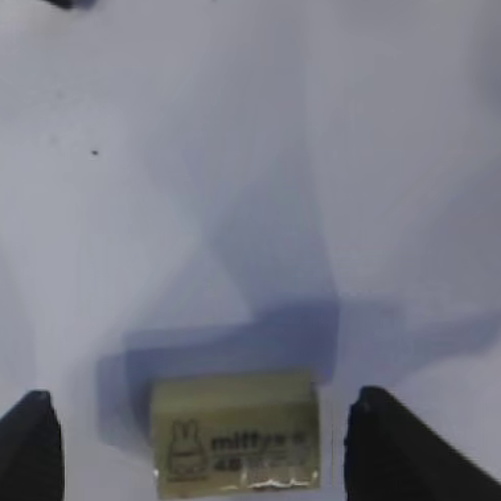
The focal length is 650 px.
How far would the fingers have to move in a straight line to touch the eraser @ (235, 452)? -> 11 millimetres
